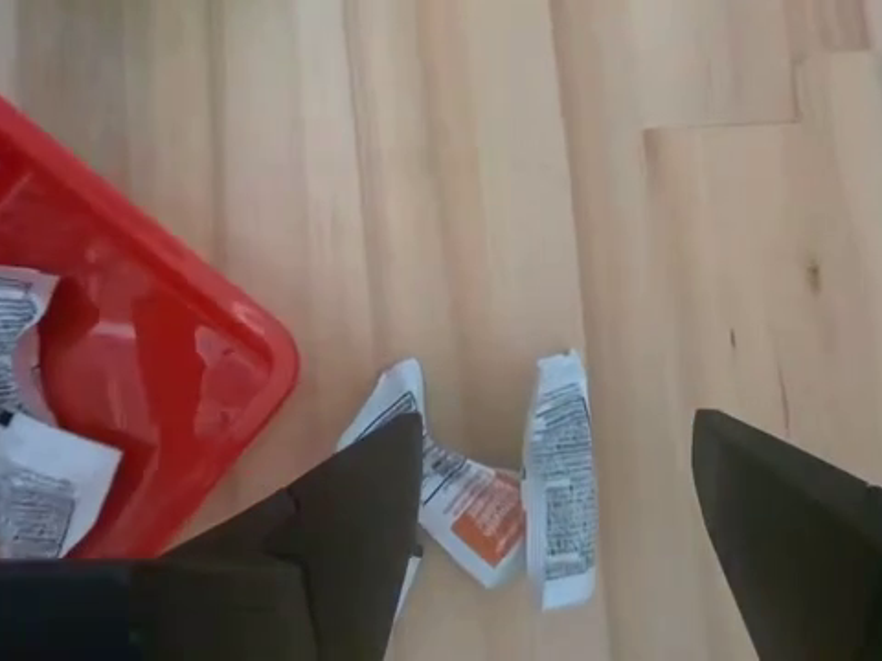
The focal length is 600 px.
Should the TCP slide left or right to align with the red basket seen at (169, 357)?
left
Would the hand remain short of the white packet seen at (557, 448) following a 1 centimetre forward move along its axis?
yes
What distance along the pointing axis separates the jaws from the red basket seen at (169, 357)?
43 millimetres
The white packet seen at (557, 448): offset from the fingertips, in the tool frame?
2 millimetres right; 24 millimetres down; 35 millimetres forward
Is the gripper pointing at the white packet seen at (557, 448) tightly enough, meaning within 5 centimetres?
yes
